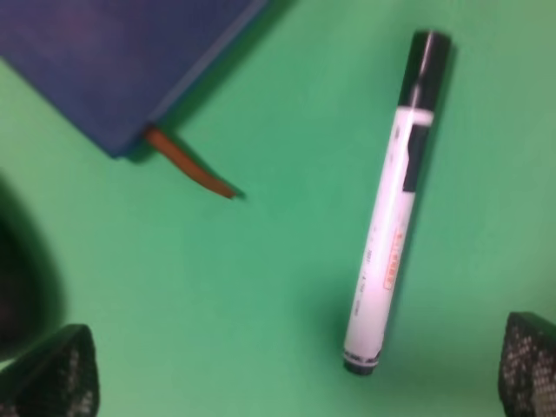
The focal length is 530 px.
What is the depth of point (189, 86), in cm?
22.4
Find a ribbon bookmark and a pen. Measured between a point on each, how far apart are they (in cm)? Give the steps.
Ribbon bookmark: pixel (188, 165), depth ≈ 22.2 cm
Pen: pixel (391, 209), depth ≈ 22.2 cm
Offset in the image plane ≈ 8.7 cm
Depth offset = 22.2 - 22.2 = 0.0 cm
Distance = √(offset in the image plane² + depth offset²) = √(8.7² + 0.0²) = 8.7 cm
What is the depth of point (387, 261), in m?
0.23
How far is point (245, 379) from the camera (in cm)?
24.7
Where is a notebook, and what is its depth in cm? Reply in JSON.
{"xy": [113, 61], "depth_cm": 22.0}
